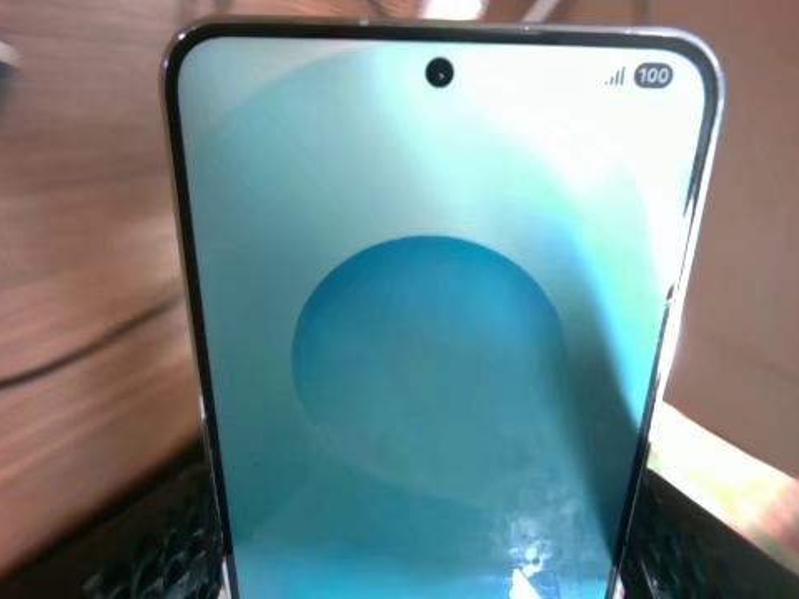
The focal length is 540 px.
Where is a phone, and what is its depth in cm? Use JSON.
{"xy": [443, 173], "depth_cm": 7.2}
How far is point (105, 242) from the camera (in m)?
0.28
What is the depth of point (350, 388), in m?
0.08
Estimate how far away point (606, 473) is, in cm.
8.8
